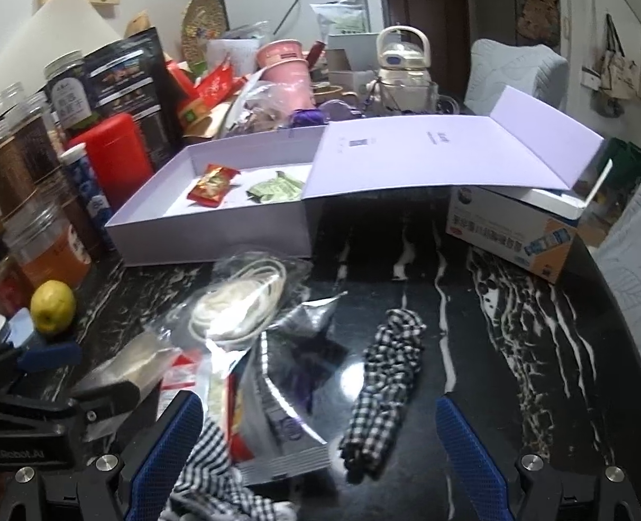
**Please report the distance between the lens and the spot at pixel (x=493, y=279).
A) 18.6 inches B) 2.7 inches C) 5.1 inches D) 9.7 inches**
D

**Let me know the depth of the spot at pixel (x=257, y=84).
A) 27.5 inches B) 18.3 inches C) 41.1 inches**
B

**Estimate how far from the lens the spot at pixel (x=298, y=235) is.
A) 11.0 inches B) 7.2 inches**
A

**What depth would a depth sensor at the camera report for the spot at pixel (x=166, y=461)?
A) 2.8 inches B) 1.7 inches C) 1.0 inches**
A

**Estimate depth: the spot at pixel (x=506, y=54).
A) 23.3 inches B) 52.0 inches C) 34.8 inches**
A

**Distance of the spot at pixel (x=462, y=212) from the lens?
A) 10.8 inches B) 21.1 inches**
A

